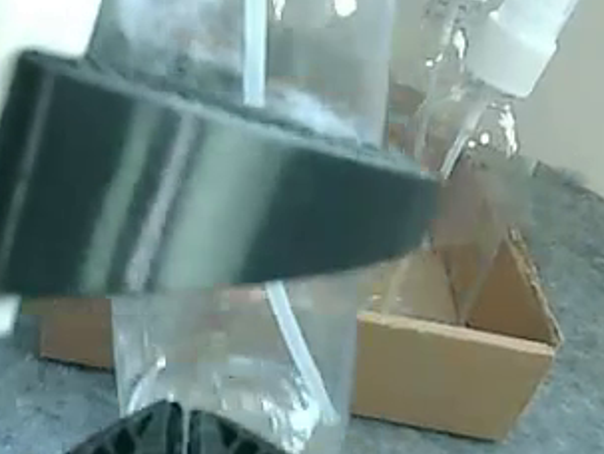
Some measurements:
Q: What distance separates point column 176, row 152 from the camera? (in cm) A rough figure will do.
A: about 8 centimeters
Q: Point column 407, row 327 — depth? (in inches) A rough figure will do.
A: about 10 inches
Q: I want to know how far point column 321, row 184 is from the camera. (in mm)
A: about 95 millimeters
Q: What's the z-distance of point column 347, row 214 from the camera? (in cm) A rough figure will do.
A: about 10 centimeters
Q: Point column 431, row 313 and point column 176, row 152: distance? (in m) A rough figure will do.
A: about 0.27 meters
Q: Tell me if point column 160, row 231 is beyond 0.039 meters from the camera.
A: yes
